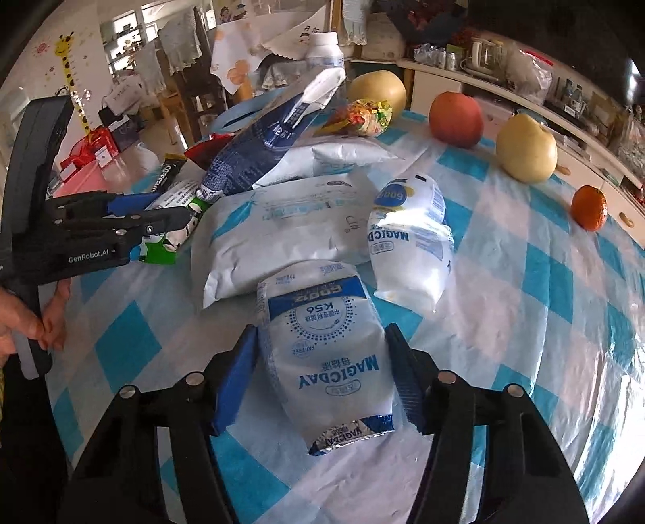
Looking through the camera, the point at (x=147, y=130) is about 223.5 centimetres away.
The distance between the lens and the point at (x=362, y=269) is 14.8 centimetres.
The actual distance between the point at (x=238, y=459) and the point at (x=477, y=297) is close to 16.2 centimetres.
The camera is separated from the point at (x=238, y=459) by 8.9 centimetres.
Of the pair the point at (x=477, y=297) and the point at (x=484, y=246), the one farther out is the point at (x=484, y=246).
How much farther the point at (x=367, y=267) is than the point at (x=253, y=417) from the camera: 4.6 centimetres.
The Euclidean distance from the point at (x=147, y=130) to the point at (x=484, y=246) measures 362.2 centimetres.
